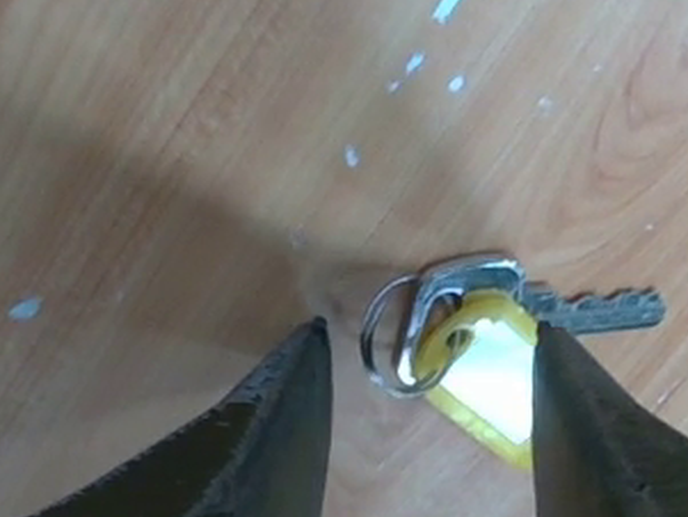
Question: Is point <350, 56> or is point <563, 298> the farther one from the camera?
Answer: point <563, 298>

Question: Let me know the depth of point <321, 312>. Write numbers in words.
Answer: six inches

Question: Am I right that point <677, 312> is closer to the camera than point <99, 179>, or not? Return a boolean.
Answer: false

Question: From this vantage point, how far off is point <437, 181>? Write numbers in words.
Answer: six inches

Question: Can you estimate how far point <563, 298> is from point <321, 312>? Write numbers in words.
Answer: two inches

